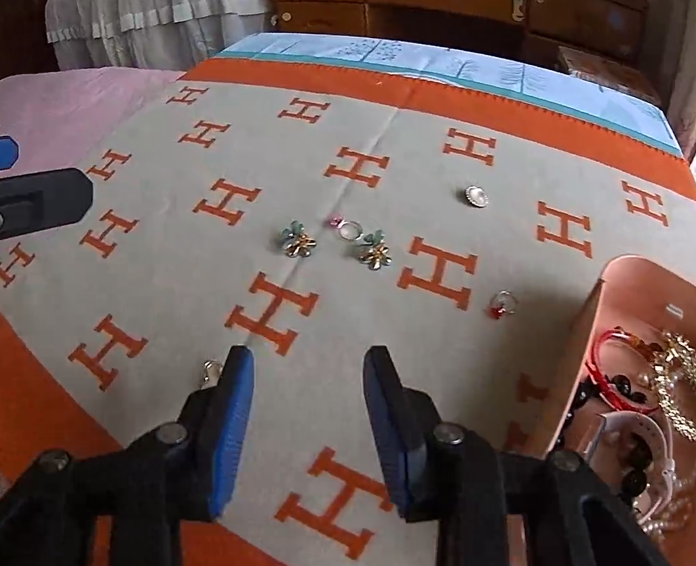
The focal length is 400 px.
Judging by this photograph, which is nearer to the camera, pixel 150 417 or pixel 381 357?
pixel 381 357

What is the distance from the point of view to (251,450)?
0.189 meters

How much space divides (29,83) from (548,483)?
172.0cm

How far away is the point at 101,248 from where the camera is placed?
0.282 meters

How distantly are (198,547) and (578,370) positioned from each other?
195 mm

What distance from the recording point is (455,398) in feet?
0.662

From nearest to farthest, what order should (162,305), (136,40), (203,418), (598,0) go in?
(203,418)
(162,305)
(598,0)
(136,40)

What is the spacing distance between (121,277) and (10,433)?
0.479 feet

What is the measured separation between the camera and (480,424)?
0.628 ft

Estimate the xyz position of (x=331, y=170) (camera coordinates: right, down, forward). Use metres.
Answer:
(-0.012, -0.092, 0.320)

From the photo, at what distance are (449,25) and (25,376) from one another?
127.9cm

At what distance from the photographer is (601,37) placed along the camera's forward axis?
771 mm

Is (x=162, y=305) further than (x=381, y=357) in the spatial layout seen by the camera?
Yes

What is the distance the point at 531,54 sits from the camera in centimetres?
91.5

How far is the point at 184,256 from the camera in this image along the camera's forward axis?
27.1 centimetres

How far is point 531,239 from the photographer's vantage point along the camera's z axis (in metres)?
0.265

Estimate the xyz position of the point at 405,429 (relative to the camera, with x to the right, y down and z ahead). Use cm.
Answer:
(1.3, 3.2, 8.3)

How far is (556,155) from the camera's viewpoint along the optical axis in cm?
32.4

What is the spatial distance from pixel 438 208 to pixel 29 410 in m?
0.324

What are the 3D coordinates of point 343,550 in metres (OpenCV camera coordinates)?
(0.001, 0.125, 0.157)

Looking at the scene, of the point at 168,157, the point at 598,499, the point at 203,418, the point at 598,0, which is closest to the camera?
the point at 598,499

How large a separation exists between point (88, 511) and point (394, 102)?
0.414 metres

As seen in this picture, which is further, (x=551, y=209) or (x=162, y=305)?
(x=551, y=209)
